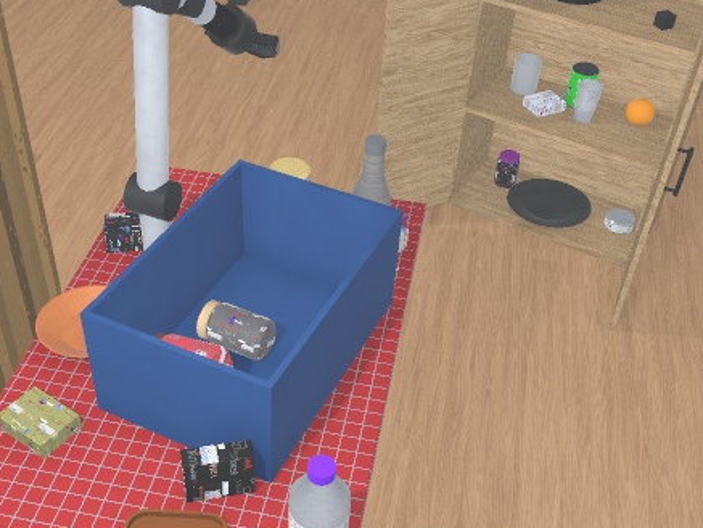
does the camera sit more than 260 cm from the surface at (179, 380)
=> nope
Please give distance of the surface at (283, 443) from the surface at (198, 475). (Unit: centimetres)
=> about 11.5 cm
46 cm — is the bottle at (319, 522) closer than that to the camera?
=> nope
am i right that the box at (217, 470) is further from camera than the surface at (271, 297)
=> nope
What is the depth value of the surface at (283, 443) (centimetres)?
=> about 111.2 cm
In terms of depth, which comes first from the camera: the surface at (198, 475) or the surface at (372, 156)?
=> the surface at (198, 475)
